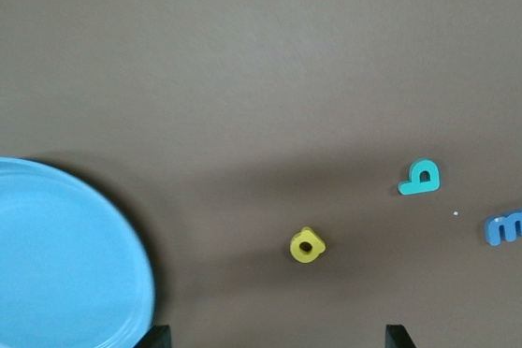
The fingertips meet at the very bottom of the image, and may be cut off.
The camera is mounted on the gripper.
**Question:** How far does the arm still need to advance before the fingertips are even with the blue plate located at (x=78, y=282)?
**Answer:** approximately 5.0 inches

**Question:** Does the blue plate located at (x=78, y=282) appear on the left or right relative to the tool tip?
**Answer:** left

